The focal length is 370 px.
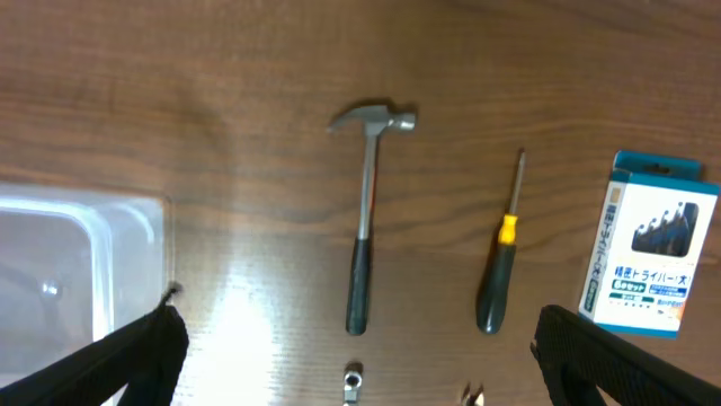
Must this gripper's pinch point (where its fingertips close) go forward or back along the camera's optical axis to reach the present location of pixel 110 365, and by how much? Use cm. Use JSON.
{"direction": "back", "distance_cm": 2.4}

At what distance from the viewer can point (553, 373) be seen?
0.281ft

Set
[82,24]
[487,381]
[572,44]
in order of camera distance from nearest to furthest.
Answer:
[82,24]
[572,44]
[487,381]

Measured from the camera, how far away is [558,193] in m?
0.30

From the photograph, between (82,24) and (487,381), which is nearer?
(82,24)

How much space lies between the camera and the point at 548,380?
3.42 inches

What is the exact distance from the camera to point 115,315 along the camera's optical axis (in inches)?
11.60

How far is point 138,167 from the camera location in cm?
27.8

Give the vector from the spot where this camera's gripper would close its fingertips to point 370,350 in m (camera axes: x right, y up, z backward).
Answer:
(0.011, -0.092, -0.217)

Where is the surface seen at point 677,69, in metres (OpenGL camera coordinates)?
(0.257, 0.106, -0.290)

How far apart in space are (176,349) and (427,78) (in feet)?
0.82

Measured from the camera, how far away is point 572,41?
0.925 feet

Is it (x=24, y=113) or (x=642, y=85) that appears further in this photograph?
(x=642, y=85)

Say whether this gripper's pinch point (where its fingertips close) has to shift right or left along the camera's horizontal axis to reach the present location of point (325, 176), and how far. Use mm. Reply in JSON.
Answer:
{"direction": "left", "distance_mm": 25}

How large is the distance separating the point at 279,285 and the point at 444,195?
0.15m

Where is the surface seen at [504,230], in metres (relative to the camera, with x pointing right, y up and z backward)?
(0.117, -0.023, -0.290)

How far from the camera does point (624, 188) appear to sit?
28.3cm

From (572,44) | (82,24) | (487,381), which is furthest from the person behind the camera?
(487,381)

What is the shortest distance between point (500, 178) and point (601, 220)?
0.10 metres

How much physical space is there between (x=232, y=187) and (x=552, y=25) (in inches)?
10.92

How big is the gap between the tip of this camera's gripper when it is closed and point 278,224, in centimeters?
20.6

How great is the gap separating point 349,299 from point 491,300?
0.376 ft

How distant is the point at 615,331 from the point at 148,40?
432 millimetres

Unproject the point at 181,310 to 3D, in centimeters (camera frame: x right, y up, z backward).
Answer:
(-14.3, -8.9, -29.8)

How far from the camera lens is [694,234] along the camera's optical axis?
28.8cm

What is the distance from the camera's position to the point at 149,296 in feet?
0.96

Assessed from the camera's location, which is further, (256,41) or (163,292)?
(163,292)
